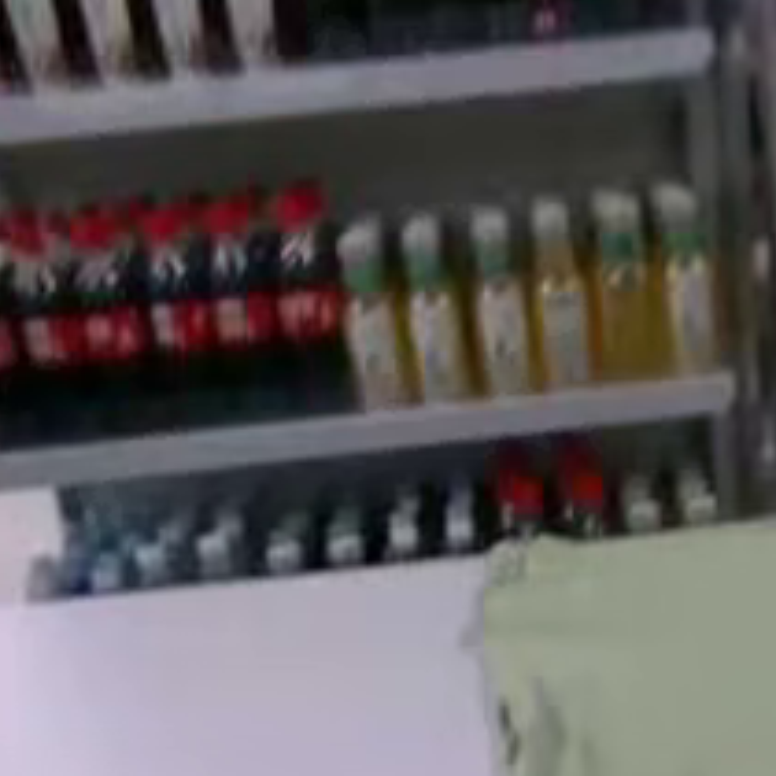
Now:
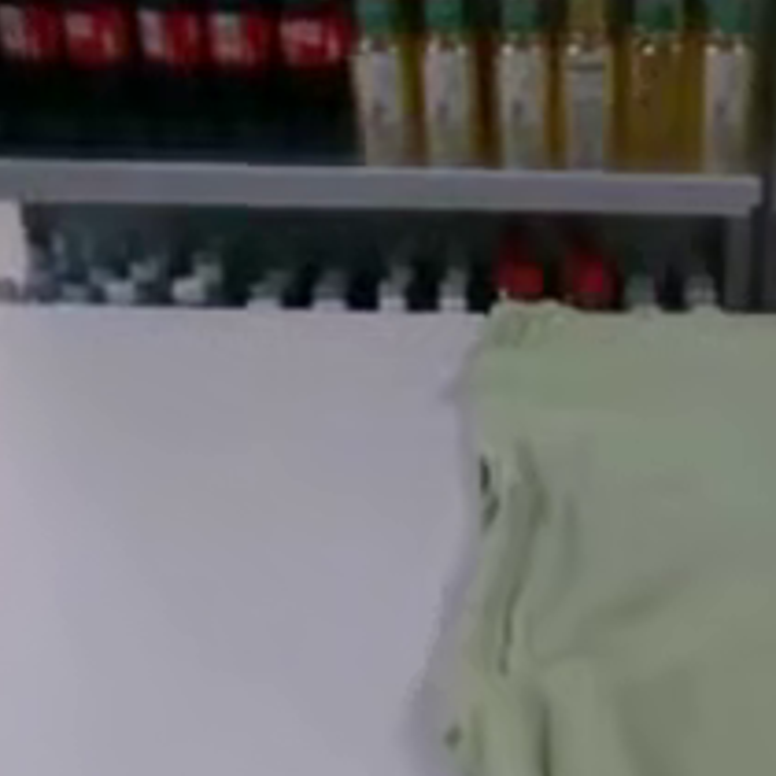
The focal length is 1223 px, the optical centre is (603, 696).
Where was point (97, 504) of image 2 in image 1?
out of view
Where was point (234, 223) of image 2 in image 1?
[249, 478]
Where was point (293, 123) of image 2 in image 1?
[297, 384]
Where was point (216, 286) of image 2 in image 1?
[237, 538]
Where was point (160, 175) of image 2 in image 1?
[179, 446]
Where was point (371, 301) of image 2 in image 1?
[383, 534]
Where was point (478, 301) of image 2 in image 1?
[483, 521]
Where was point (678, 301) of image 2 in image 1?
[671, 496]
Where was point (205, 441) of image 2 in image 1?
[234, 716]
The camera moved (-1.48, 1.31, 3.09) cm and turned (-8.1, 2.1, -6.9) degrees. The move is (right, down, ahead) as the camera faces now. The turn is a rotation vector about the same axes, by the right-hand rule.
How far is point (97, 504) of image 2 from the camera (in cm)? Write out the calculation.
Match in image 1: out of view, so can't triangulate
Depth by eye ≈ 39.2 cm
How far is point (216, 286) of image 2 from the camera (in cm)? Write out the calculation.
Match in image 1: (237, 538)
Lens distortion: small
Corrected for the turn = (237, 538) rotated by (8.1, -2.1, 6.9) degrees = (208, 307)
Disparity in y = 307 − 286 = 21 px
Pixels from centre = 307 − 696 = -389 px
Depth = (focal length × move down − pixels from centre × move ahead) / disparity = (1223 × 1.31 − (-389) × 3.09) / 21 = (1602.13 − (-1202.01)) / 21 = 2804.14 / 21 = 133.5 cm
